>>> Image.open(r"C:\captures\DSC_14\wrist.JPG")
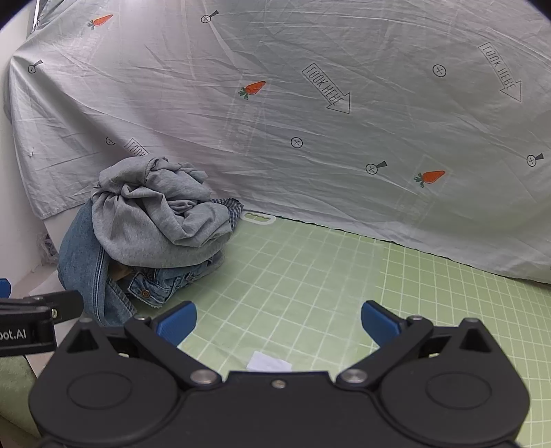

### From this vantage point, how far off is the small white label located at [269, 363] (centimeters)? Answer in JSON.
{"estimate_cm": 33.4}

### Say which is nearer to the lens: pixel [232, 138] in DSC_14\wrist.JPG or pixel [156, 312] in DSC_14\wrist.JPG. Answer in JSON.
{"estimate": "pixel [156, 312] in DSC_14\\wrist.JPG"}

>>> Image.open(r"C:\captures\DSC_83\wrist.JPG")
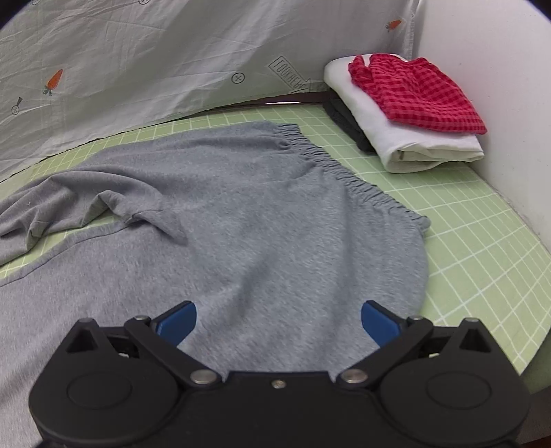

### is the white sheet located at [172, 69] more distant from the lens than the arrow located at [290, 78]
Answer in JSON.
{"estimate": false}

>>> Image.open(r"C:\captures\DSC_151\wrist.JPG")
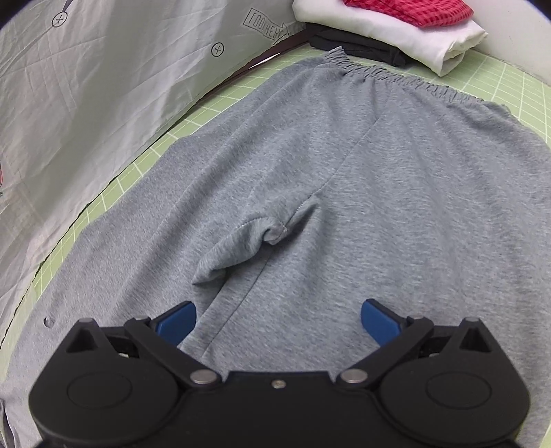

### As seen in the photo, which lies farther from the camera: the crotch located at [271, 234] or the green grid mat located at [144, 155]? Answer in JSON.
{"estimate": "green grid mat"}

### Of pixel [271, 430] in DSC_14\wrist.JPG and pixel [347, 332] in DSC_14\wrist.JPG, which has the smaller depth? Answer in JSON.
{"estimate": "pixel [271, 430] in DSC_14\\wrist.JPG"}

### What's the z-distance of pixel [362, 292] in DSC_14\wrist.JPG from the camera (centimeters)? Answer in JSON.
{"estimate_cm": 45.6}

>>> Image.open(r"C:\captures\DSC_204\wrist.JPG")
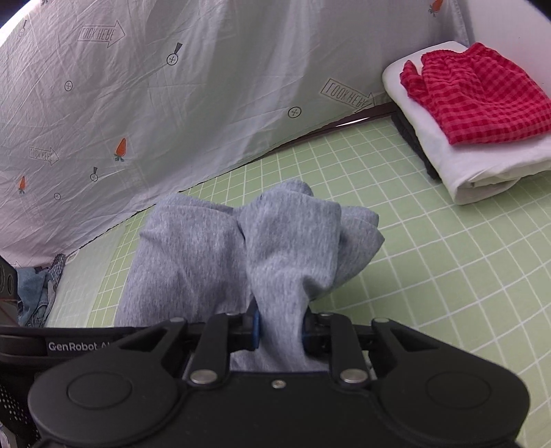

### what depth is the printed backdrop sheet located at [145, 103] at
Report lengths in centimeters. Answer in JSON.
{"estimate_cm": 47.1}

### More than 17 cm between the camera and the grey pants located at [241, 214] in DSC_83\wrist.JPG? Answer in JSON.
{"estimate": true}

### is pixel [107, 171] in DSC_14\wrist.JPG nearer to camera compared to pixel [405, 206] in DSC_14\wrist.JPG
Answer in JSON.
{"estimate": true}

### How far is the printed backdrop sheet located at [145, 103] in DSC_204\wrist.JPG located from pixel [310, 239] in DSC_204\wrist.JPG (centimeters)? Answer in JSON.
{"estimate_cm": 56.3}

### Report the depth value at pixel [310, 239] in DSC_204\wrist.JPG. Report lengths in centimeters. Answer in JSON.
{"estimate_cm": 13.8}

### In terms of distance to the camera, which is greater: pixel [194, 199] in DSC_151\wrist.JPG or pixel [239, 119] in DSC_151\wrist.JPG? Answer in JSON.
{"estimate": "pixel [239, 119] in DSC_151\\wrist.JPG"}

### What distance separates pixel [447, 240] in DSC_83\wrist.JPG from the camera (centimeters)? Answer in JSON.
{"estimate_cm": 28.1}

